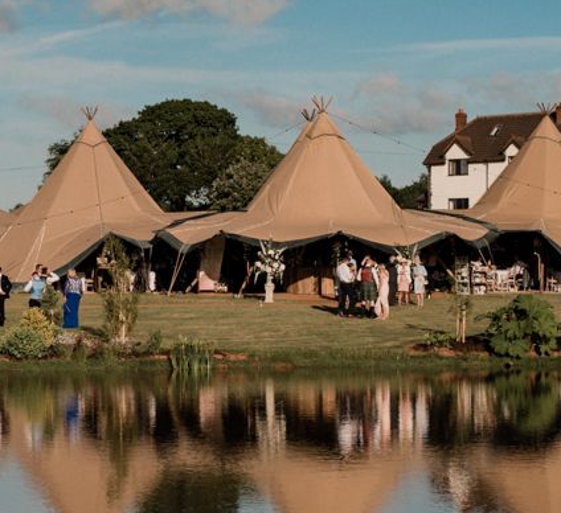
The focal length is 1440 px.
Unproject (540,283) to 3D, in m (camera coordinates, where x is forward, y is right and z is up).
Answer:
(45.01, 8.14, -0.85)

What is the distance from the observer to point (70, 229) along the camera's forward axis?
46072 mm

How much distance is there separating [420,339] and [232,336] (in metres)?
3.94

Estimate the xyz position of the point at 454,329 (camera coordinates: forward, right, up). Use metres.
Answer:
(30.97, 3.74, -1.58)

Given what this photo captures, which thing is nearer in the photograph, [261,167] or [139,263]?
[139,263]

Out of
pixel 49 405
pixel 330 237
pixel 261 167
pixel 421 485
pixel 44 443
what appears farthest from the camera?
pixel 261 167

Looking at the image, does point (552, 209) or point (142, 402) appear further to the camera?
point (552, 209)

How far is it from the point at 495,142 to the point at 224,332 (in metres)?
45.8

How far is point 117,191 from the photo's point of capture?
48.1 meters

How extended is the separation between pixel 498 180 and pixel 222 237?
32.4 feet

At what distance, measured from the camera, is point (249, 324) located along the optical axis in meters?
32.4

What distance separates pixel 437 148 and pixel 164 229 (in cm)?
3589

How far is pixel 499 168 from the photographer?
7312 centimetres

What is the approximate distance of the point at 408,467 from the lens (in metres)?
15.2

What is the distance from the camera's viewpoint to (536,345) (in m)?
27.2

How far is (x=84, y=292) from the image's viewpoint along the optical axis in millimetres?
43968

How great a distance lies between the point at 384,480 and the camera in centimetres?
1446

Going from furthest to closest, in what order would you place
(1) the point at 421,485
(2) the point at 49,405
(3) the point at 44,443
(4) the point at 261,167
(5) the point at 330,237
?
(4) the point at 261,167 → (5) the point at 330,237 → (2) the point at 49,405 → (3) the point at 44,443 → (1) the point at 421,485

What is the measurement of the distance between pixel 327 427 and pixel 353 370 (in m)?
7.58

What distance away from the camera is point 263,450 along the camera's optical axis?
1642cm

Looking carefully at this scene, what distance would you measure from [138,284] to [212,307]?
8906 millimetres

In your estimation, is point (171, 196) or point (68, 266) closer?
point (68, 266)

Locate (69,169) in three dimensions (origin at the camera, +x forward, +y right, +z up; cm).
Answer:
(4745, -699, 287)
